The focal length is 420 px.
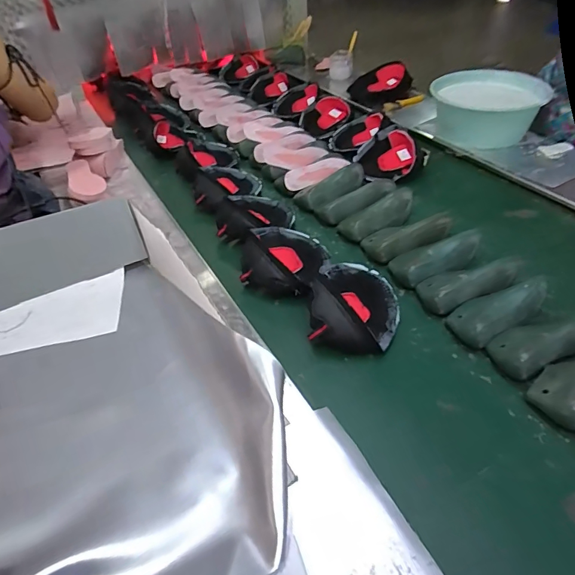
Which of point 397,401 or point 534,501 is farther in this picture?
point 397,401

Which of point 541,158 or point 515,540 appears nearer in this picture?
point 515,540

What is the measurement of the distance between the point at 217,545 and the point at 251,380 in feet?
0.636

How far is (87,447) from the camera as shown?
558 mm

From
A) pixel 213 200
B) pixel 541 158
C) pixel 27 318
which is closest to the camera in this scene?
pixel 27 318

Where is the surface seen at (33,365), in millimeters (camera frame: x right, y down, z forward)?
(-409, 126, 680)

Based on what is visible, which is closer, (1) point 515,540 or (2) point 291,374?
(1) point 515,540

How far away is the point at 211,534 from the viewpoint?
0.476 metres

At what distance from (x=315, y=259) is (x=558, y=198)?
64.0 centimetres

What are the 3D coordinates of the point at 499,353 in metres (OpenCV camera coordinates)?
(0.339, 0.106, 0.676)

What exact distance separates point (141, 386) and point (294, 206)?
23.45 inches

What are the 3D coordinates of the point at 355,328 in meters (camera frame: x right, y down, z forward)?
(0.113, 0.068, 0.705)

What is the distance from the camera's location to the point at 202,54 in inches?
78.89

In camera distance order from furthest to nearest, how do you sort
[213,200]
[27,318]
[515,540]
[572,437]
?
[213,200]
[27,318]
[572,437]
[515,540]

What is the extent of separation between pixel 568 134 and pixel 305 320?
1.018m

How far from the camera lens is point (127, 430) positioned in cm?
57.5

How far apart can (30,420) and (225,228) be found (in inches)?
20.40

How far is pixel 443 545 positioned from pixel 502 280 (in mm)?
462

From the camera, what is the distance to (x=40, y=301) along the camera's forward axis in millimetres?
773

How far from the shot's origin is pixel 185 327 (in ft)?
2.355

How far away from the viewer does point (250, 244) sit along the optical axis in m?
0.837

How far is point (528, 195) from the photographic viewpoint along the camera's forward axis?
3.463 ft

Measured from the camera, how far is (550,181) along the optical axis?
1.067 meters
